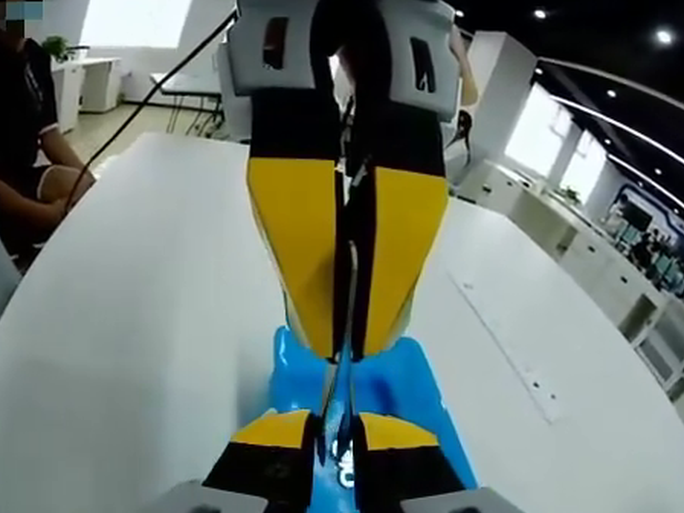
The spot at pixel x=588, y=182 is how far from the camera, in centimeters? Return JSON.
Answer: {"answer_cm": 462.6}
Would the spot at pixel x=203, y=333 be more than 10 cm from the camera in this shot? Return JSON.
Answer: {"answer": true}
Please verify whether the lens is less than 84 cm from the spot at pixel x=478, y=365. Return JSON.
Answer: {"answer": true}
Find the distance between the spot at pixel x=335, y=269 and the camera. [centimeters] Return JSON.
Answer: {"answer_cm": 7.3}
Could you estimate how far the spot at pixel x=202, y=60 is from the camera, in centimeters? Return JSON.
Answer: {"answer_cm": 322.7}
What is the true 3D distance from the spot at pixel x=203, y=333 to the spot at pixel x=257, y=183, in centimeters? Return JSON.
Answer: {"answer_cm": 22.5}
